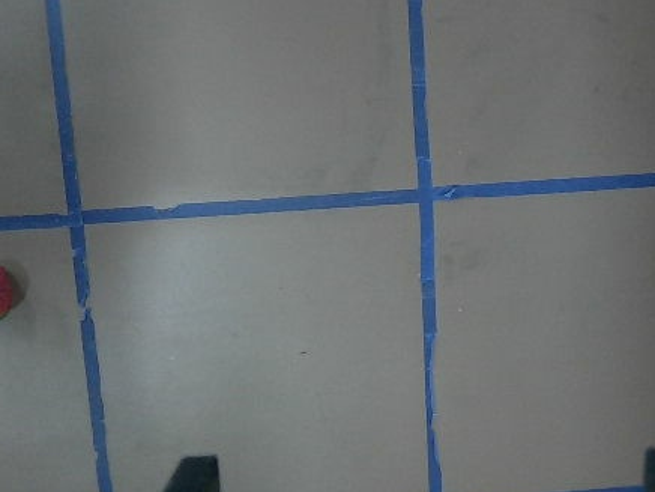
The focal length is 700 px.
Guess how far the spot at pixel (x=398, y=33) is from the lens. (Unit: cm) Number only.
=> 46.9
Compute the depth of the spot at pixel (x=586, y=289) in camera coordinates. (Unit: cm) Number only.
=> 49.7
What's the depth of the spot at pixel (x=371, y=328) in this frame? (Unit: cm) Number only.
=> 50.6
Would you say the spot at pixel (x=469, y=434) sits under 88 centimeters away from the camera? Reply YES or NO.
=> YES
In the actual world, the spot at pixel (x=434, y=122) is how far from the spot at pixel (x=376, y=455)? (Unit: cm) Number only.
=> 24.7
Find the depth of the spot at pixel (x=434, y=122). (Unit: cm) Number only.
=> 47.9
